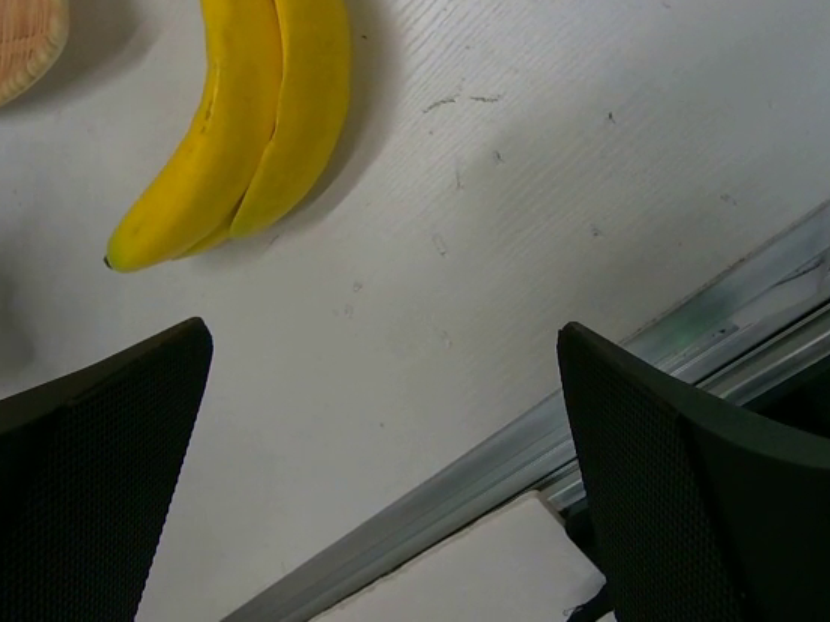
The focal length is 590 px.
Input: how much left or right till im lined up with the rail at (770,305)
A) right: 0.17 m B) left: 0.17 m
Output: A
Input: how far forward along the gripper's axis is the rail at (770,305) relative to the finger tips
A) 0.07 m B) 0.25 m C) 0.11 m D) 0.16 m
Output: A
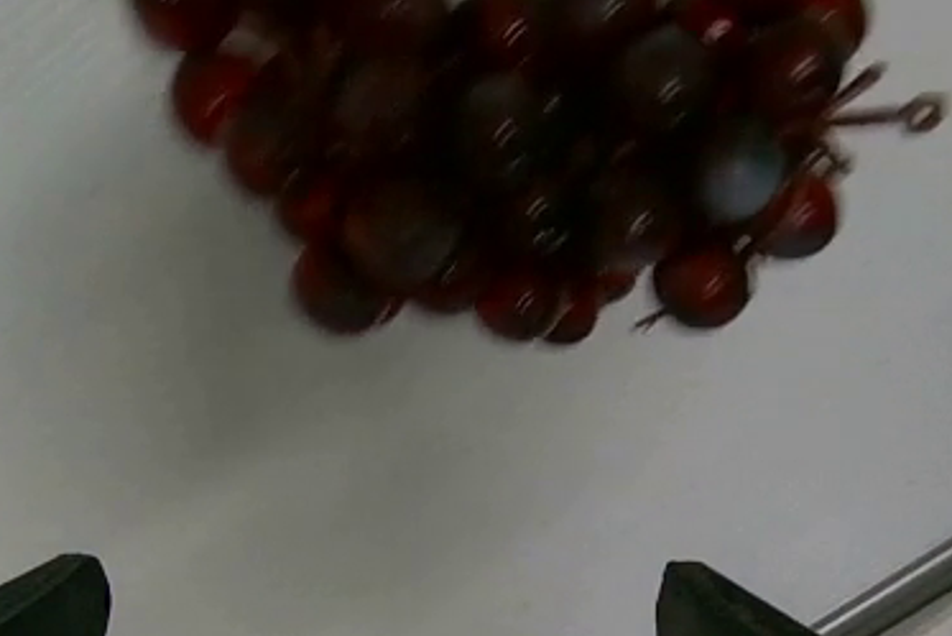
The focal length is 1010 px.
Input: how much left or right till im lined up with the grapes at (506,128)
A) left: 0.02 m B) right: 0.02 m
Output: B
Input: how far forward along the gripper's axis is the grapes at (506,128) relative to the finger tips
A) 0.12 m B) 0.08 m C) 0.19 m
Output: B
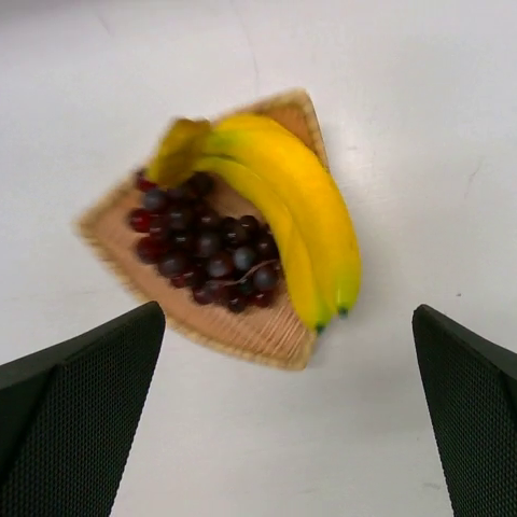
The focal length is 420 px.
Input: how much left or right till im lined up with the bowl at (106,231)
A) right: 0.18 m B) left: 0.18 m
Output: B
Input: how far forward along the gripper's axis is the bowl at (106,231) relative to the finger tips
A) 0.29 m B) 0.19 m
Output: B
